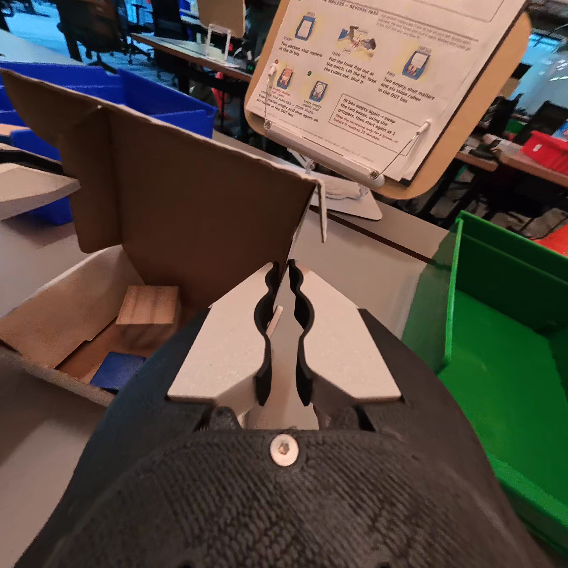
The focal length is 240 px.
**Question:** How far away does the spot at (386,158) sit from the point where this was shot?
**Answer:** approximately 341 millimetres

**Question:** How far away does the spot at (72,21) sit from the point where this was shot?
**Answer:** approximately 2290 millimetres

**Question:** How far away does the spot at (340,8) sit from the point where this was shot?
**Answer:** approximately 336 millimetres

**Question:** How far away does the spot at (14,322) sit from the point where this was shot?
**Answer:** approximately 148 millimetres

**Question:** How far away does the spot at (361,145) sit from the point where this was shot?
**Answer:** approximately 350 millimetres

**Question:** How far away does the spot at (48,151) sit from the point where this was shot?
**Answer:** approximately 228 millimetres

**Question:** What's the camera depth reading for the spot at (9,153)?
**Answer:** approximately 115 millimetres

